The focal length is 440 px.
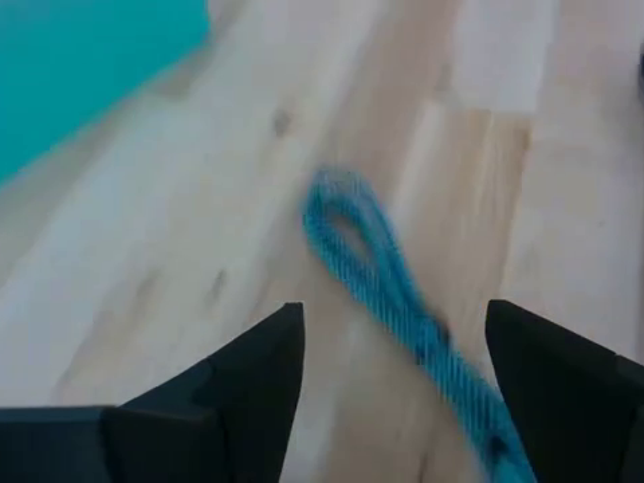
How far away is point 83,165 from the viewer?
19.6 centimetres

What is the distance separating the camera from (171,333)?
15.3 cm

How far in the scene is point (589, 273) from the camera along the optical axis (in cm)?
13.9

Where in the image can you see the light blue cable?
(383, 290)

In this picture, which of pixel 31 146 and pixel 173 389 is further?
pixel 31 146

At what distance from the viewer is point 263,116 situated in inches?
7.64

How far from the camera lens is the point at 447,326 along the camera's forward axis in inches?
5.46

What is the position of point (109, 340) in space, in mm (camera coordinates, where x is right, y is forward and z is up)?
(-74, 156, -34)

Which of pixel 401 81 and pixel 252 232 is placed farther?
pixel 401 81

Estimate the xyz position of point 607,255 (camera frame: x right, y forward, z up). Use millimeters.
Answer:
(97, 140, -5)

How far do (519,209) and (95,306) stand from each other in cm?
15.8

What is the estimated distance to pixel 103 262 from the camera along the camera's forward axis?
0.562 feet

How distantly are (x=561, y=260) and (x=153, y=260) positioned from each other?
5.79 inches

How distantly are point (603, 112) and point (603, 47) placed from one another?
3.9 centimetres

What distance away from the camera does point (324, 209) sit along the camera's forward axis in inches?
6.50

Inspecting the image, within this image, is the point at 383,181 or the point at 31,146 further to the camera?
the point at 31,146

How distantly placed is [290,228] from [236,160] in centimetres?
4.2

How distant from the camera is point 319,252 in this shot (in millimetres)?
157
